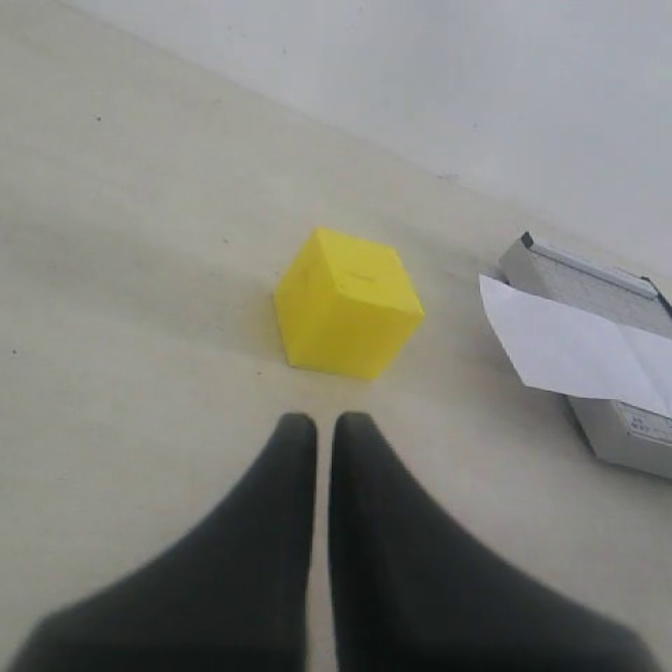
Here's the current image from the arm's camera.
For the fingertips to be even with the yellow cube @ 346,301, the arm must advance 23.8 cm.
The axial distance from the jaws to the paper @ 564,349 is 35.1 cm.
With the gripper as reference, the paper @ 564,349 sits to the right.
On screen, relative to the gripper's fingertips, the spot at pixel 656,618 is lower.
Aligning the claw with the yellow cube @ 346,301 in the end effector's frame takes 1.4 cm right and 5.6 cm down.
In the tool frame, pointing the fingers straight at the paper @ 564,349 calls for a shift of 18.1 cm right and 13.5 cm down.
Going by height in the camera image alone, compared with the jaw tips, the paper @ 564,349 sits higher.
